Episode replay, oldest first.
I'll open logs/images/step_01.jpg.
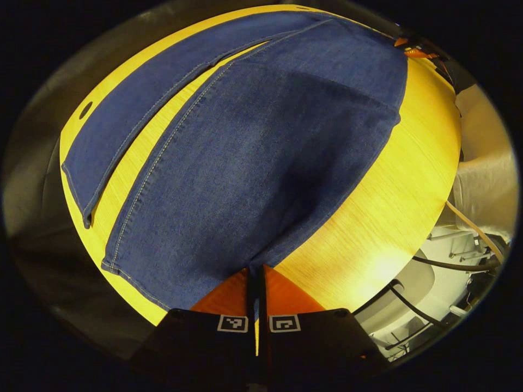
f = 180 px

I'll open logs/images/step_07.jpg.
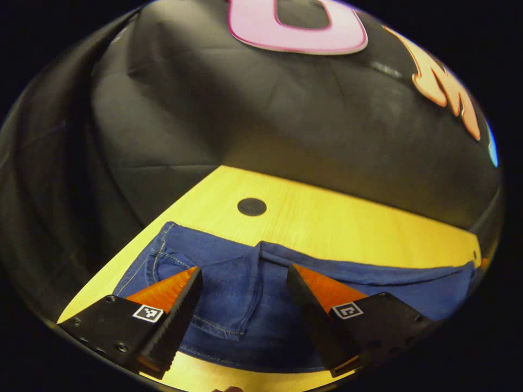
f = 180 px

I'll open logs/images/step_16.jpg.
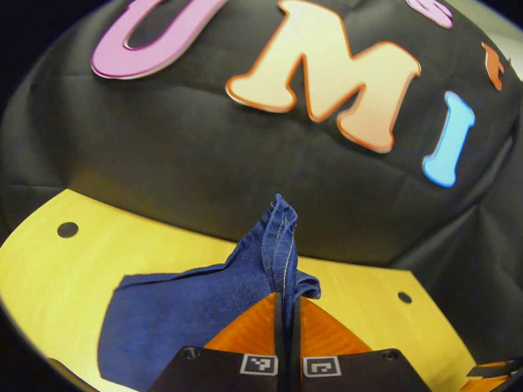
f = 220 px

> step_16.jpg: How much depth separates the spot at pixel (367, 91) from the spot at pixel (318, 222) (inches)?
About 6.1 inches.
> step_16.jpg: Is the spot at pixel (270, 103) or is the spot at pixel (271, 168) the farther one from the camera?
The spot at pixel (271, 168).
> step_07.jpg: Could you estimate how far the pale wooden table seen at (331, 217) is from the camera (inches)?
About 11.5 inches.
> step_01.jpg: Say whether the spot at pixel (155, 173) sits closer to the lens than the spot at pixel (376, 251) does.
No.
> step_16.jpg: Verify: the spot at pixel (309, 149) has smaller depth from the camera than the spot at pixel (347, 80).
No.
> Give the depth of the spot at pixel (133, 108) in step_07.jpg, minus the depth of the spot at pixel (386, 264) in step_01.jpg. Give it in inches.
7.1 inches.
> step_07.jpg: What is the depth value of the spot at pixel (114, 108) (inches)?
About 11.6 inches.
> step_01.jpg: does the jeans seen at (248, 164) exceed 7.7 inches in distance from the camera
No.
